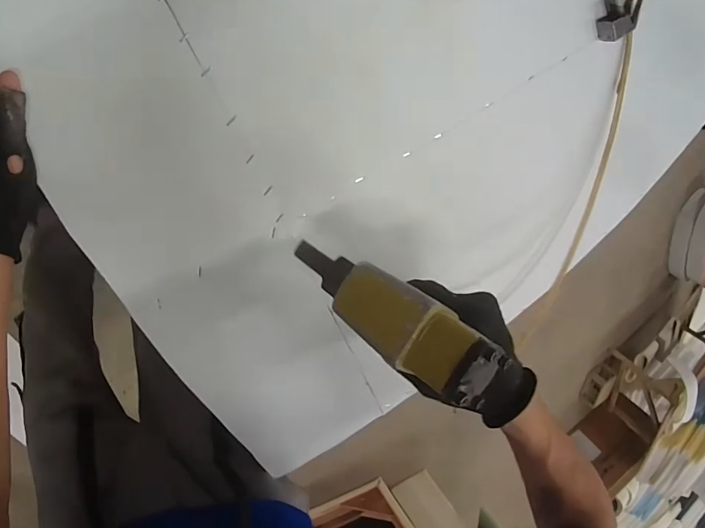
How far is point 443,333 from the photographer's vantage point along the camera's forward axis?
278mm

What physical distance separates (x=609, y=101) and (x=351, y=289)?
0.492m

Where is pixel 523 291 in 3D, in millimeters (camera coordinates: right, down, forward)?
(232, 40, 594)

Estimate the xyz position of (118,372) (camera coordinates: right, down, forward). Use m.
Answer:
(-0.408, 0.203, 0.736)

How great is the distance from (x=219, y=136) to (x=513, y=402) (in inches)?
12.34

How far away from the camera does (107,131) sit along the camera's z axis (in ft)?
0.987

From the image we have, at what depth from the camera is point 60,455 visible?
0.453 metres

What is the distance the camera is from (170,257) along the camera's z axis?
367 millimetres

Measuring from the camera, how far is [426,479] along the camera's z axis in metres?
2.359

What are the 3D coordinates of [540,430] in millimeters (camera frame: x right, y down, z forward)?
(158, 137, 341)

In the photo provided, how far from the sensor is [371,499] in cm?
221.7

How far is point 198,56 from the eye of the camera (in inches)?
12.10

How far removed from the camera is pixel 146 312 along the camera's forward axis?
377 millimetres

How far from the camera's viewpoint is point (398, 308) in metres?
0.295
